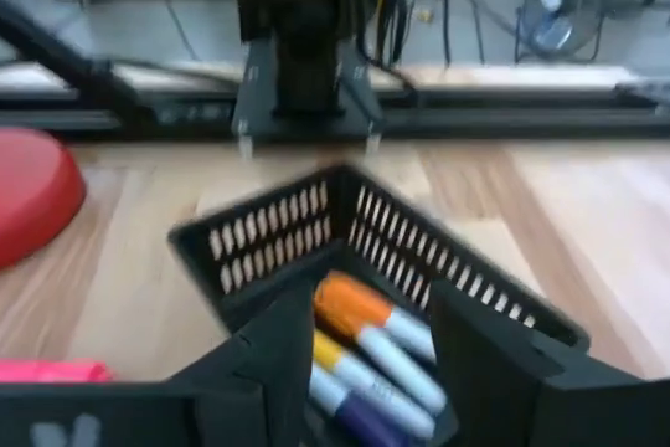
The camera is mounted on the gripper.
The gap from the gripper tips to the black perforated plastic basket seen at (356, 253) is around 6 in.
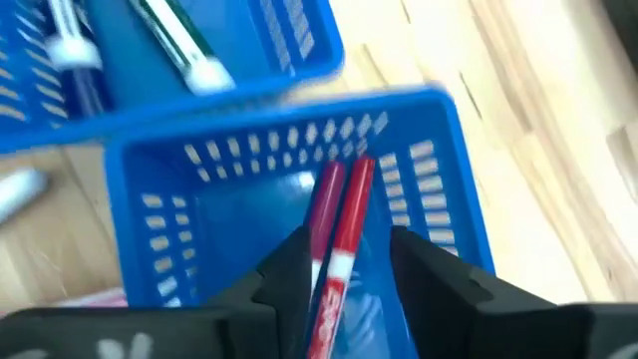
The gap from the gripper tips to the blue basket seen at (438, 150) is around 2 in.
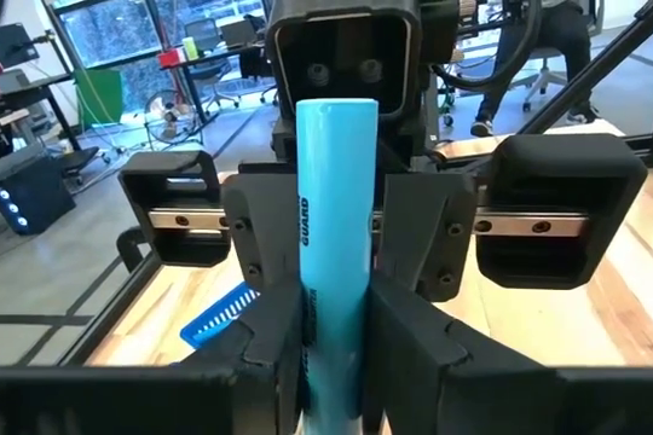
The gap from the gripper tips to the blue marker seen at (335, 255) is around 1 in.
